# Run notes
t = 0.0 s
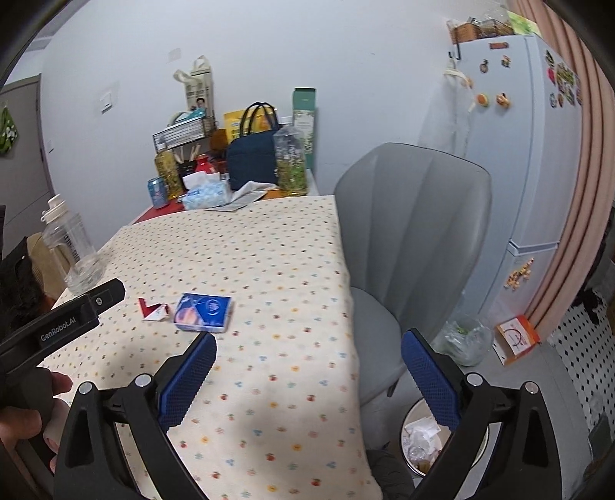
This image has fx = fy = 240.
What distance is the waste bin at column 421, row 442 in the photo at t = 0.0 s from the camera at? Looks like 49.3 centimetres.
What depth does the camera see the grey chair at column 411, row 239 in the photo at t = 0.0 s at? It's about 56.7 centimetres away.
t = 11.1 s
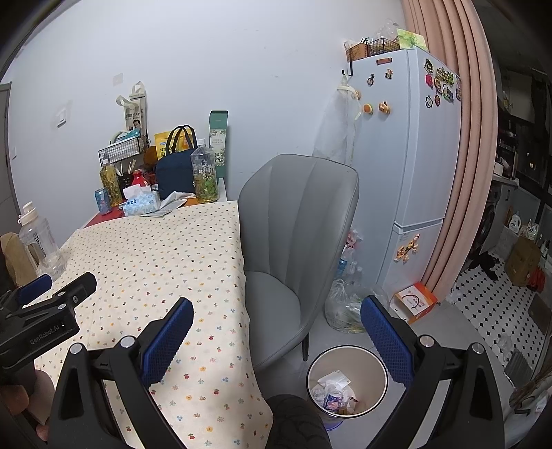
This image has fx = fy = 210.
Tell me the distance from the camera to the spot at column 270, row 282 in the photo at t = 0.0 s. Roughly 35.7 centimetres from the viewpoint.
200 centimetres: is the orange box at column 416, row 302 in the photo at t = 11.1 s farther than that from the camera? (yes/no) no
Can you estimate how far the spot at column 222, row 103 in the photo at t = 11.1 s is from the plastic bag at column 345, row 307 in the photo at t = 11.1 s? It comes to 124.5 centimetres.
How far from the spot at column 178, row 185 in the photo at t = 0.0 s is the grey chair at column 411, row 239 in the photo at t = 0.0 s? approx 87.0 centimetres
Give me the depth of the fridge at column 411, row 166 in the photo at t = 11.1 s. The fridge at column 411, row 166 in the photo at t = 11.1 s sits about 74.0 centimetres away.
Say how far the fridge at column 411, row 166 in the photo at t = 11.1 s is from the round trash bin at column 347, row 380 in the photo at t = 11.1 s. The distance is about 90.6 centimetres.
